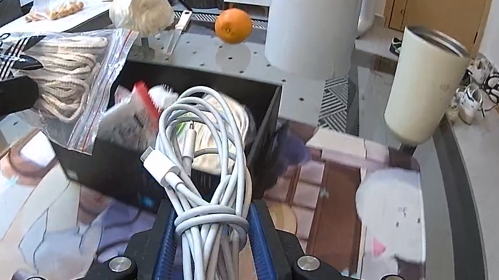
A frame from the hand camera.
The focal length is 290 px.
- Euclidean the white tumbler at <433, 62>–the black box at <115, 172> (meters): 0.309
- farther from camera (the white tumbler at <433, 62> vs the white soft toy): white soft toy
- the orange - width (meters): 0.064
